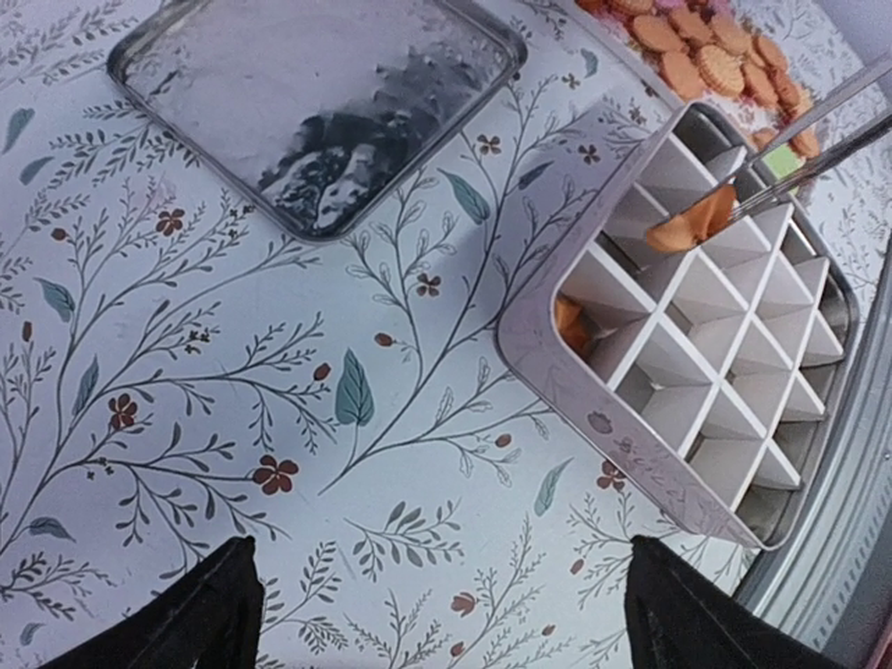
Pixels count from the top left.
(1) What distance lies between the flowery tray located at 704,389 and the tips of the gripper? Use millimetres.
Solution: approx 155 mm
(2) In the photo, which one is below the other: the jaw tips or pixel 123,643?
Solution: pixel 123,643
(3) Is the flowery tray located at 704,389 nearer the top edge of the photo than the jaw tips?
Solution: yes
